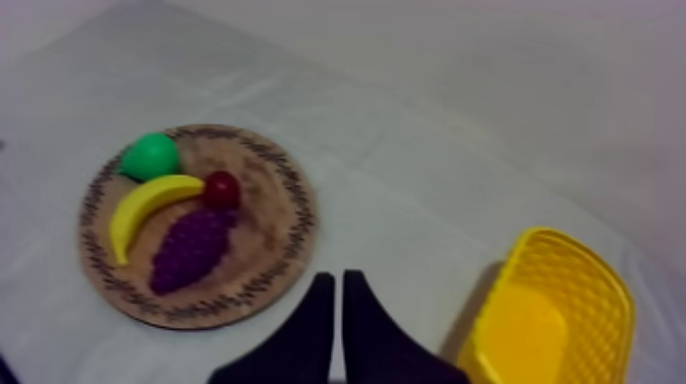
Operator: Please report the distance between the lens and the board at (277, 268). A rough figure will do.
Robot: 42 cm.
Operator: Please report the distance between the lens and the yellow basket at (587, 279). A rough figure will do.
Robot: 41 cm.
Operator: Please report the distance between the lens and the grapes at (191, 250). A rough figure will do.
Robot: 39 cm.
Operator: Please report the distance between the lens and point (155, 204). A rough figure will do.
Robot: 44 cm.
